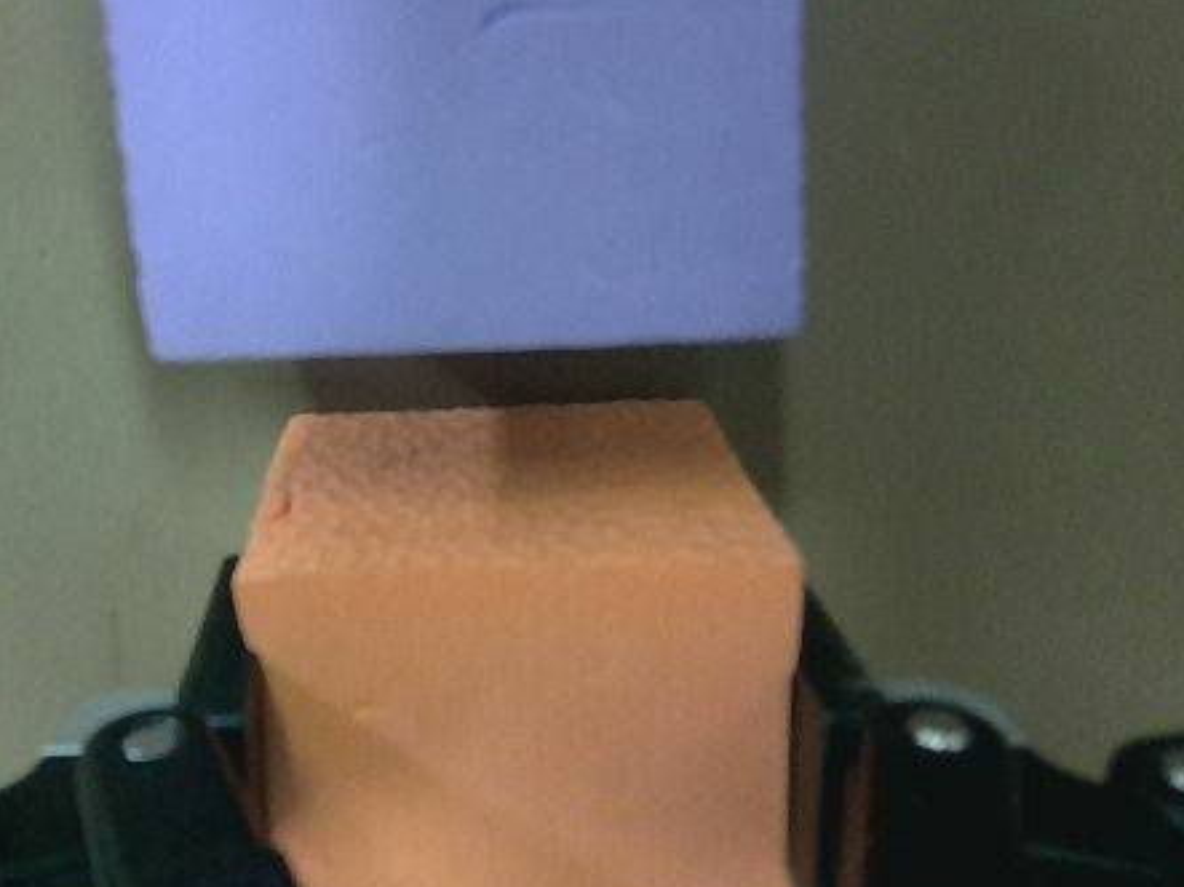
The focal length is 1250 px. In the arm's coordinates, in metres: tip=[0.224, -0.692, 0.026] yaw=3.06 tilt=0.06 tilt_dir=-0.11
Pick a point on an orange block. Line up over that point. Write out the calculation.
Orange block: at (519, 618)
Going straight down, the gripper lands at: (510, 617)
Error right in the image ≈ 0.002 m
Error up in the image ≈ 0.015 m
Image right, in the arm's axes = (cos(yaw), sin(yaw)) = (cos(3.06), sin(3.06)) = (-0.997, 0.082)
Image up, in the arm's axes = (-sin(yaw), cos(yaw)) = (-0.082, -0.997)
Move = error right * image right + error up * image up = 0.002 * (-0.997, 0.082) + 0.015 * (-0.082, -0.997) = (-0.003, -0.015) m
Goal = tip + move = (0.224, -0.692) + (-0.003, -0.015) = (0.221, -0.707) m
Distance to move = sqrt((-0.003)^2 + (-0.015)^2) = 0.015 m
Already lined up (within 0.02 m)? 0.015 < 0.02, so yes
